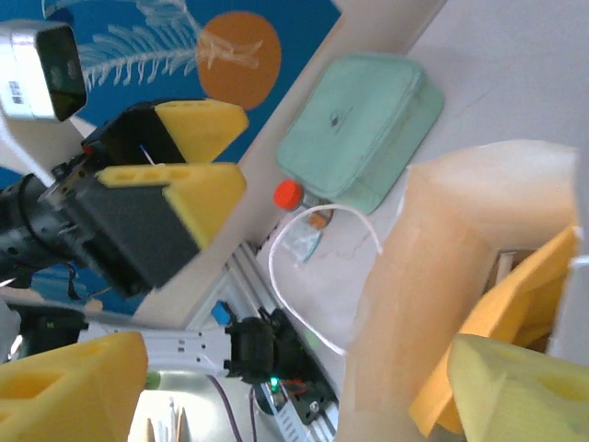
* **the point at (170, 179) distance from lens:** 16.0 centimeters.
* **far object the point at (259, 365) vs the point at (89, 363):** The point at (259, 365).
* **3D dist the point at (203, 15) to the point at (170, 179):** 52.1 centimeters.
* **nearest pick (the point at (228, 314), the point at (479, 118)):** The point at (479, 118).
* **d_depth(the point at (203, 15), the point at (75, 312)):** 10.1 centimeters.
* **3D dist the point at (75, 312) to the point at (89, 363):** 47.3 centimeters.
